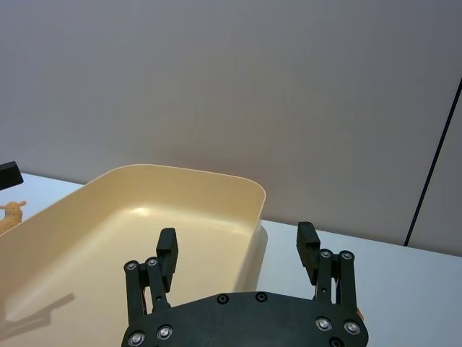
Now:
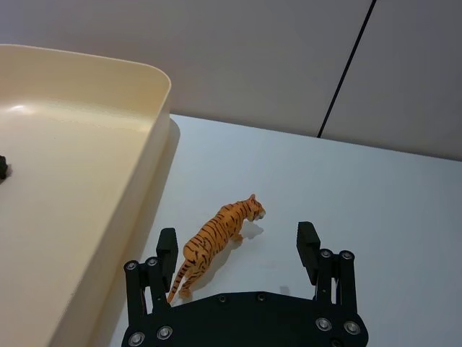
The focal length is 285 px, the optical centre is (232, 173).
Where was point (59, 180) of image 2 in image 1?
hidden
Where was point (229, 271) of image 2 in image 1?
out of view
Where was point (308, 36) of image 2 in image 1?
[386, 154]
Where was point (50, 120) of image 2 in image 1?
[160, 220]
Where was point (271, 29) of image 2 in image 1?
[351, 149]
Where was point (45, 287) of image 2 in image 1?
out of view
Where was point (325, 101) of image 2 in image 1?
[408, 210]
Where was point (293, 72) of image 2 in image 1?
[373, 184]
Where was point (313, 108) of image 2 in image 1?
[396, 217]
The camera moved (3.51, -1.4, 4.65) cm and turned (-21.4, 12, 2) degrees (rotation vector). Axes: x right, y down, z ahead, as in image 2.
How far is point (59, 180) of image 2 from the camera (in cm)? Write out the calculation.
In image 1: hidden, so can't triangulate
Estimated depth ≈ 31.5 cm
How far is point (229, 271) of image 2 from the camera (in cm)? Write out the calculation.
In image 1: out of view, so can't triangulate
Estimated depth ≈ 26.6 cm
